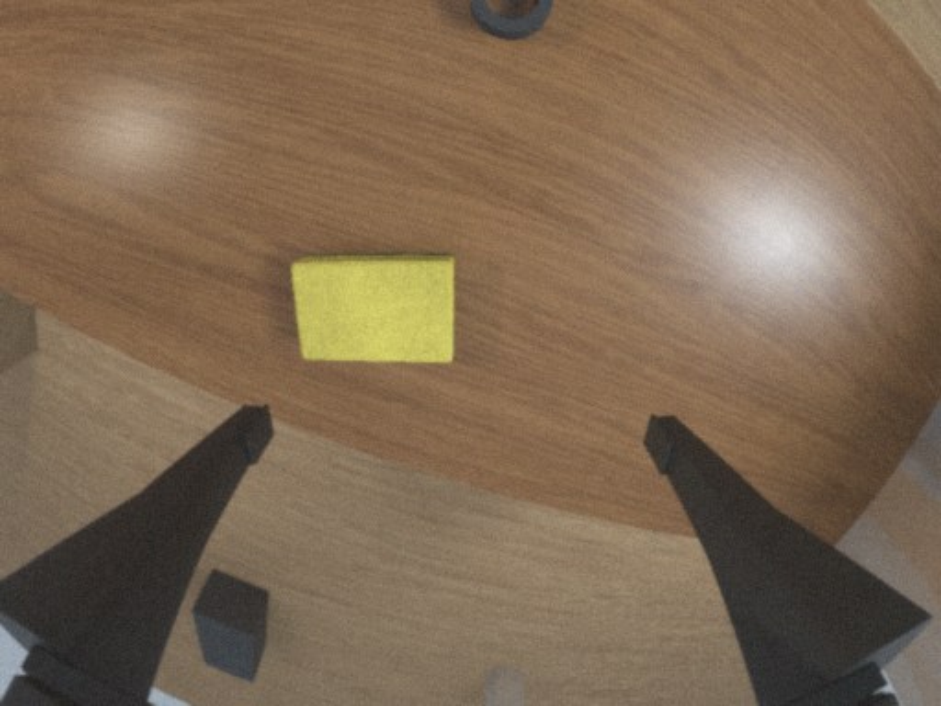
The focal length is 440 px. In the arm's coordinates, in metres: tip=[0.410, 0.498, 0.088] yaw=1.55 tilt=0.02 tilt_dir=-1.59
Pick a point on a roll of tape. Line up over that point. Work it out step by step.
Roll of tape: at (510, 26)
Going straight down, the gripper lands at: (468, 267)
Error right in the image ≈ 0.020 m
Error up in the image ≈ 0.155 m
Image right, in the arm's axes = (cos(yaw), sin(yaw)) = (cos(1.55), sin(1.55)) = (0.021, 1.000)
Image up, in the arm's axes = (-sin(yaw), cos(yaw)) = (-1.000, 0.021)
Move = error right · image right + error up · image up = 0.020 · (0.021, 1.000) + 0.155 · (-1.000, 0.021) = (-0.155, 0.023) m
New position = tip + move = (0.410, 0.498) + (-0.155, 0.023) = (0.255, 0.521) m
Length of the move = √((-0.155)² + 0.023²) = 0.157 m
Lined up before moving (within 0.02 m)? 0.157 ≥ 0.02, so no
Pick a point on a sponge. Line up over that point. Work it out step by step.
Sponge: at (375, 306)
Going straight down, the gripper lands at: (468, 267)
Error right in the image ≈ -0.057 m
Error up in the image ≈ -0.019 m
Image right, in the arm's axes = (cos(yaw), sin(yaw)) = (cos(1.55), sin(1.55)) = (0.021, 1.000)
Image up, in the arm's axes = (-sin(yaw), cos(yaw)) = (-1.000, 0.021)
Move = error right · image right + error up · image up = -0.057 · (0.021, 1.000) + (-0.019) · (-1.000, 0.021) = (0.018, -0.057) m
New position = tip + move = (0.410, 0.498) + (0.018, -0.057) = (0.428, 0.441) m
Length of the move = √(0.018² + (-0.057)²) = 0.060 m
Lined up before moving (within 0.02 m)? 0.060 ≥ 0.02, so no
